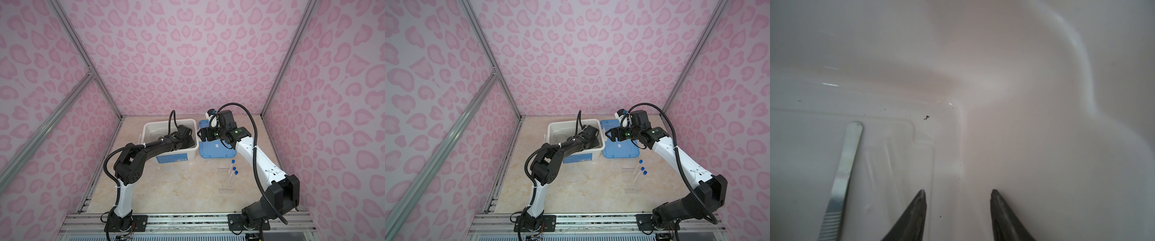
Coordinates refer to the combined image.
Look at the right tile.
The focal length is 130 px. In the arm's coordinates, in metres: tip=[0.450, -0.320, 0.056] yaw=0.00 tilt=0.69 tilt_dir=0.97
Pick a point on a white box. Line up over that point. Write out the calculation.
White box: pixel (1040, 146)
Where the gripper would land: (938, 179)
Offset right in the image ≈ 0.030 m
Offset up in the image ≈ 0.035 m
Image right, in the arm's axes = (cos(yaw), sin(yaw)) = (cos(0.00), sin(0.00)) = (1.000, 0.000)
Image up, in the arm's axes = (-sin(yaw), cos(yaw)) = (0.000, 1.000)
Move = offset right × image right + offset up × image up = 0.030 × (1.000, 0.000) + 0.035 × (0.000, 1.000) = (0.030, 0.035) m
Goal = tip + move = (0.450, -0.320) + (0.030, 0.035) = (0.480, -0.285) m
Distance to move = √(0.030² + 0.035²) = 0.046 m
Lined up already (within 0.02 m)? 0.046 ≥ 0.02, so no
